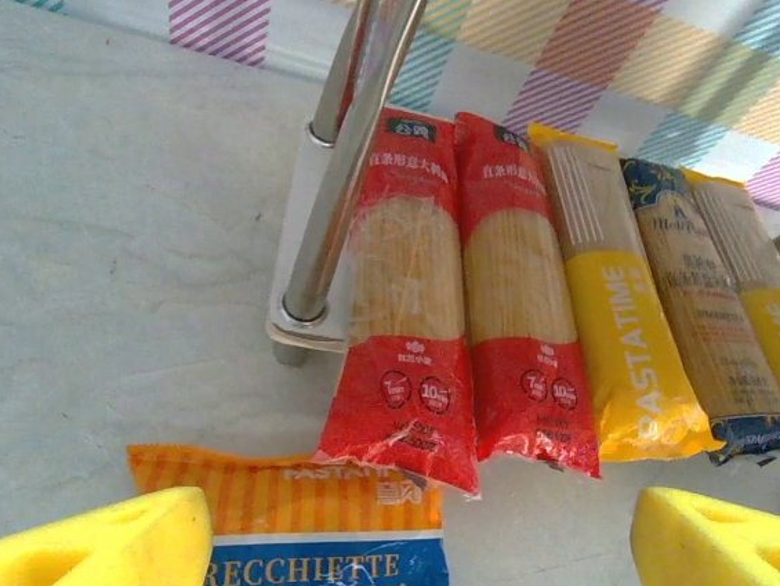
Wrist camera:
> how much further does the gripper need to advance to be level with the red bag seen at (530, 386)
It's 20.1 cm.
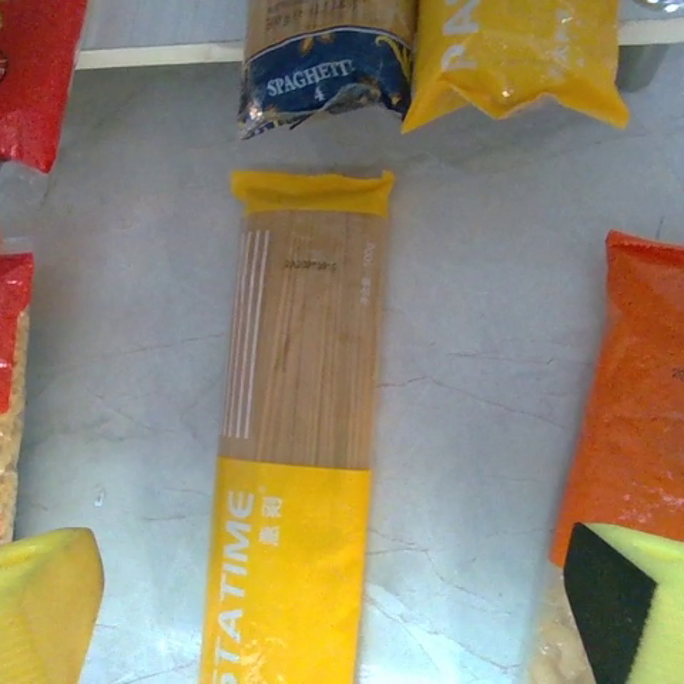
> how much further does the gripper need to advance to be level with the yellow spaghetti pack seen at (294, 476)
It's 14.8 cm.
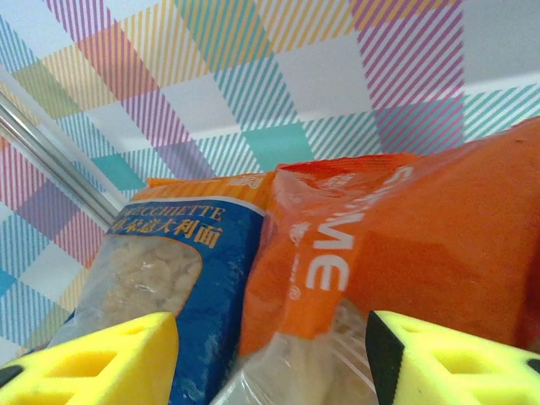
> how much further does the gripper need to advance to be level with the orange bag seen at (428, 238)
It's 3.6 cm.
